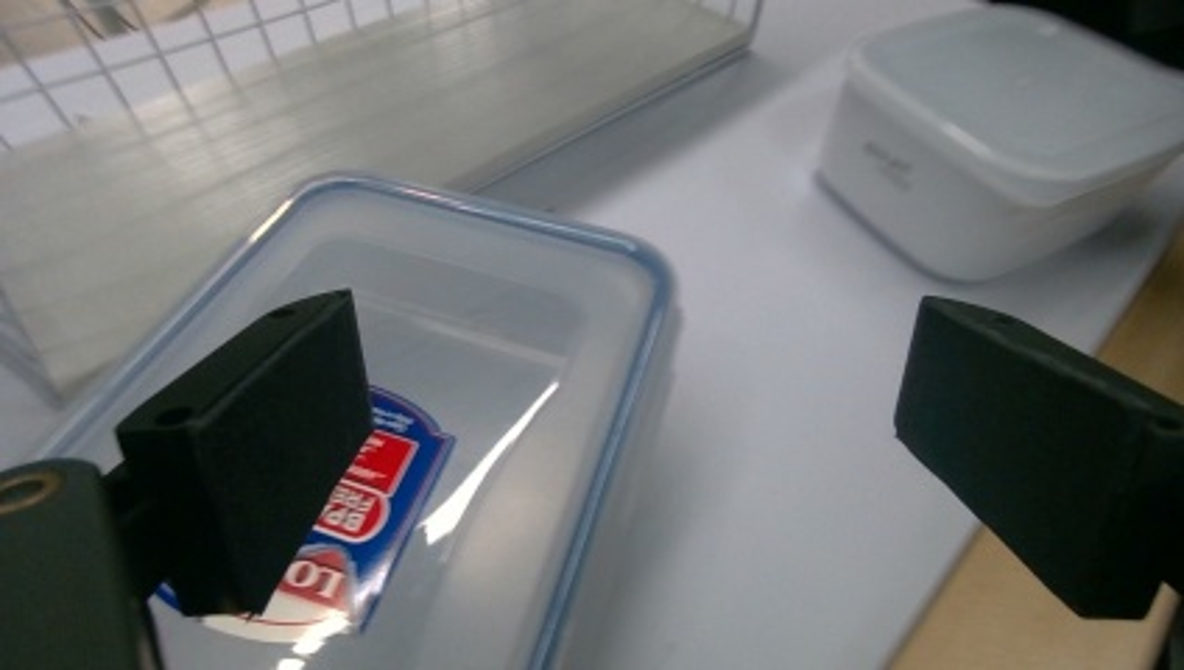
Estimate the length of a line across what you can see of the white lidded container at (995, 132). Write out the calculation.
Physical size ≈ 12.9 cm
Edge pixels: (845, 78), (1125, 203)
Apparent size = sqrt((1125 - 845)^2 + (203 - 78)^2) = 307 px
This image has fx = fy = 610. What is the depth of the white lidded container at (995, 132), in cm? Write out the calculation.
Distance from the camera = focal length * physical size / apparent size = 610 * 12.9 / 307 = 25.6 cm
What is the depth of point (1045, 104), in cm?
24.6
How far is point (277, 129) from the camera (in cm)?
28.9
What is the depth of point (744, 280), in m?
0.264
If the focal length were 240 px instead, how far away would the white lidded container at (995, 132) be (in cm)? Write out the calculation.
Distance from the camera = focal length * physical size / apparent size = 240 * 12.9 / 307 = 10.1 cm
